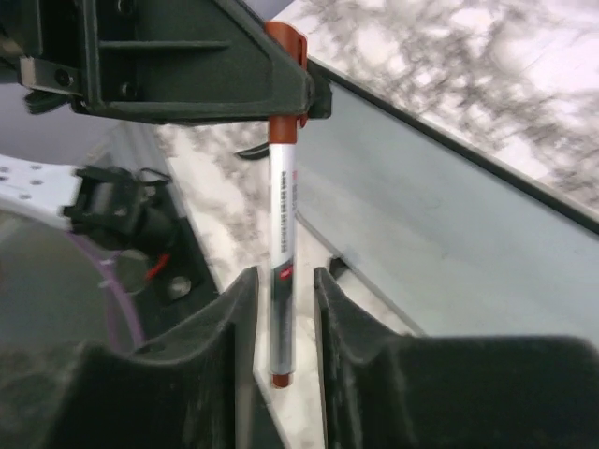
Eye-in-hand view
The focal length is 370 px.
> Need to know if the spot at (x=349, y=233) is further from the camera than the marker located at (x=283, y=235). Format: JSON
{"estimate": true}
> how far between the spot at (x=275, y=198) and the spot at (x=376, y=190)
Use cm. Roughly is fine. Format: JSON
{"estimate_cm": 14}
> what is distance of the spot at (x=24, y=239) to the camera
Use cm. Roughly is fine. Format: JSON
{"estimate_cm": 67}
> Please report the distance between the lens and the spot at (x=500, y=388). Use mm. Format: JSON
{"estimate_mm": 31}
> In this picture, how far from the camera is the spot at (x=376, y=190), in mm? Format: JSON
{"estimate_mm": 262}
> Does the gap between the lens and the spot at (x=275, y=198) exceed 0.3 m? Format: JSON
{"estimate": false}
